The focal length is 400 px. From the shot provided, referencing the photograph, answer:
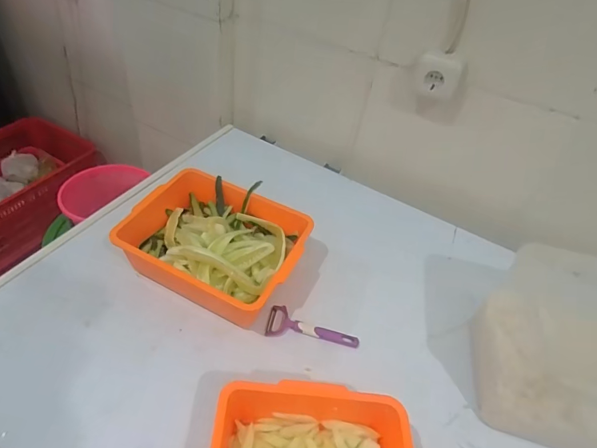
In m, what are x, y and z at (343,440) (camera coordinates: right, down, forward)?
(0.058, 0.285, 0.526)

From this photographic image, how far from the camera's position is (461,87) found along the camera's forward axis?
0.85 m

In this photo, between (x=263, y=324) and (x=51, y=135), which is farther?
(x=51, y=135)

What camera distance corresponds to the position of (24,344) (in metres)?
0.59

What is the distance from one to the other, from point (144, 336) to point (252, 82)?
2.495ft

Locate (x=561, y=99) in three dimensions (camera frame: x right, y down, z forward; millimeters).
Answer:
(497, -237, 799)

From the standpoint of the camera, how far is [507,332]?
23.72 inches

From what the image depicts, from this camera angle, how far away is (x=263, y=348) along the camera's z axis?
25.25 inches

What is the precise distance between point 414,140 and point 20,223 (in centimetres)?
144.7

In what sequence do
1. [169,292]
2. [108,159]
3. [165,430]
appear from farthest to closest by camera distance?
[108,159], [169,292], [165,430]

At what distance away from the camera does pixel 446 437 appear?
1.954ft

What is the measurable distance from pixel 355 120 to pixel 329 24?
0.23m

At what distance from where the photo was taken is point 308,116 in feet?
3.54

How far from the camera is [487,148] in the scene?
90.3 cm

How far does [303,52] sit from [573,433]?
89.5 cm

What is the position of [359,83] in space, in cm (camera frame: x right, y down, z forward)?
(14.1, -33.1, 94.8)

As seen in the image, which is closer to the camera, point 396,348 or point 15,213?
point 396,348

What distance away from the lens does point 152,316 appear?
665 millimetres

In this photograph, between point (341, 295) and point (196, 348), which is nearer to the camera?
point (196, 348)

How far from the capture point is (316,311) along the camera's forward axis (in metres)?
0.72

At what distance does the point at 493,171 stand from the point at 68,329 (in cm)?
90.9

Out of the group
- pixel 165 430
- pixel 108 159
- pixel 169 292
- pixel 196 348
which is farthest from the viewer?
pixel 108 159

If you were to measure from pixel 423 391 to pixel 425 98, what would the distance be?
0.58 meters
